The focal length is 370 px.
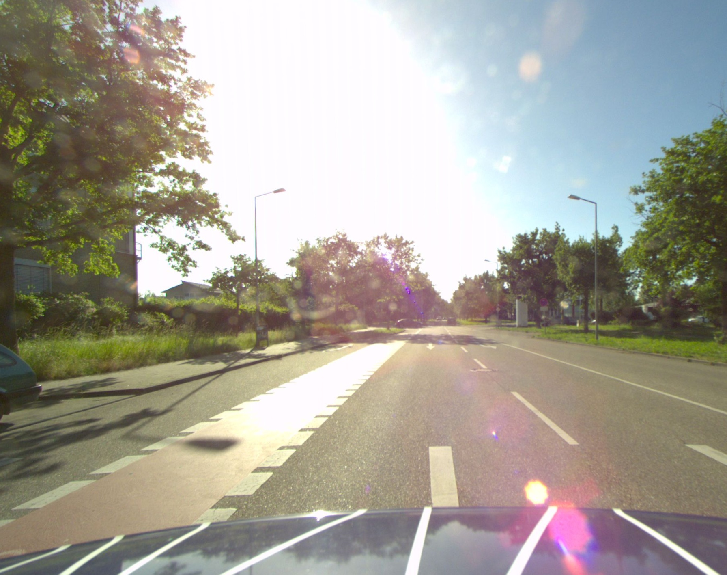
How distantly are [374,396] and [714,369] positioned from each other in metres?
11.5

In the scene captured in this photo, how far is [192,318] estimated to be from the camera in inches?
1077

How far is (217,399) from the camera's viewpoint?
8.84 metres

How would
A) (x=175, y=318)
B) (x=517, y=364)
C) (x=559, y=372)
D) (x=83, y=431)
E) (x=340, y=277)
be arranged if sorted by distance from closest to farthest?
(x=83, y=431) → (x=559, y=372) → (x=517, y=364) → (x=175, y=318) → (x=340, y=277)

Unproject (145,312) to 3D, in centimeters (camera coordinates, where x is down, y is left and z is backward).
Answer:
(189, 1435, -2818)

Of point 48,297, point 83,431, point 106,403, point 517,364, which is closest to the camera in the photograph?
point 83,431

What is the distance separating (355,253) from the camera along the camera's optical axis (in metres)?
46.5

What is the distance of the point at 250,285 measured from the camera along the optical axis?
913 inches

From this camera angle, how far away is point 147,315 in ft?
85.6

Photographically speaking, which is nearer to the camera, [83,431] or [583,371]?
[83,431]

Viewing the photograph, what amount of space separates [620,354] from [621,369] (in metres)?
5.69

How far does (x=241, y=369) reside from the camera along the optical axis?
44.7ft

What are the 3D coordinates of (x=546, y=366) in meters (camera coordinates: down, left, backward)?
(2.61, -6.12, -11.20)

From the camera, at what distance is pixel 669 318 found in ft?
93.1

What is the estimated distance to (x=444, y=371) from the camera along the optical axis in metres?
10.7

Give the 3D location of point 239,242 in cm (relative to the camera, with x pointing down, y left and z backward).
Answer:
(-181, 496, -1705)

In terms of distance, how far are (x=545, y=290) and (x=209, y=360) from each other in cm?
3287

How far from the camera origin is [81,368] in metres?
12.2

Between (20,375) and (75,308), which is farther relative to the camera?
(75,308)

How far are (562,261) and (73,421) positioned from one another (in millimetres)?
27669

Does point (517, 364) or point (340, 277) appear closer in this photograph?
point (517, 364)

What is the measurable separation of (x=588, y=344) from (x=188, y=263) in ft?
67.2

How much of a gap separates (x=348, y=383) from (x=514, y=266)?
29.8m
